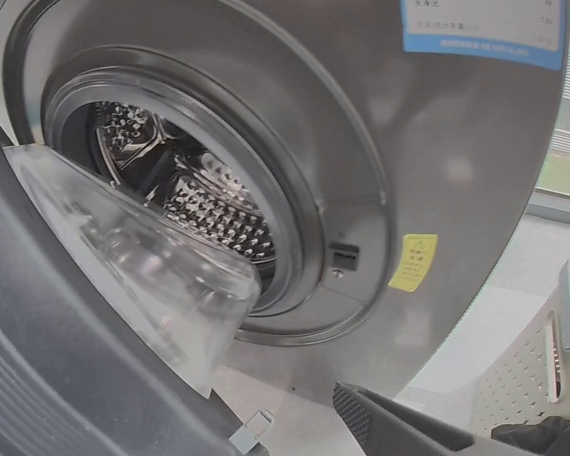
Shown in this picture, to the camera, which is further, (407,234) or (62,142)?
(62,142)

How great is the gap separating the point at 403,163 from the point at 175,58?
0.438 ft

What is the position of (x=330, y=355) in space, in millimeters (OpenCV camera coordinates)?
(62, 154, 329)

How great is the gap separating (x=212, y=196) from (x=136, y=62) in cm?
44.0

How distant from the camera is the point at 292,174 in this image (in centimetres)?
17.7

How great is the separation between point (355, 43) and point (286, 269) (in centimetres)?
18.1

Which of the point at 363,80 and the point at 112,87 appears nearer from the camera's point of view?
the point at 363,80

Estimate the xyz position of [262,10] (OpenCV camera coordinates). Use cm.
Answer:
(-0.4, -9.5, 10.6)

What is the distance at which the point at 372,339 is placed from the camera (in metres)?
0.266

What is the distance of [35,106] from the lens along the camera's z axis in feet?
0.637

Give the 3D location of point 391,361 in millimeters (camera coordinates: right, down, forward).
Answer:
(121, 138, 283)

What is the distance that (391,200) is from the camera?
157 mm

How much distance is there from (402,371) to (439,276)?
17.0 cm

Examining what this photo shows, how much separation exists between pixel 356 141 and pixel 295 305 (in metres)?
0.189

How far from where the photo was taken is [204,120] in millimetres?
165

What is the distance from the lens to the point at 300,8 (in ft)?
0.334

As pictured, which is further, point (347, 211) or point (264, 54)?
point (347, 211)

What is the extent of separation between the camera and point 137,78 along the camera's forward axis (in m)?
0.151

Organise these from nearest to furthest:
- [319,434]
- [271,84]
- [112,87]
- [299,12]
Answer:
[299,12], [271,84], [112,87], [319,434]

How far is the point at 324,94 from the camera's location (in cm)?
12.9

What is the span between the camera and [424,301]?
0.665 ft

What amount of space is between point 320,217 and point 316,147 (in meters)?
0.054

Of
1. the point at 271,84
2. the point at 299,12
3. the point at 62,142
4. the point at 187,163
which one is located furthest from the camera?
the point at 187,163
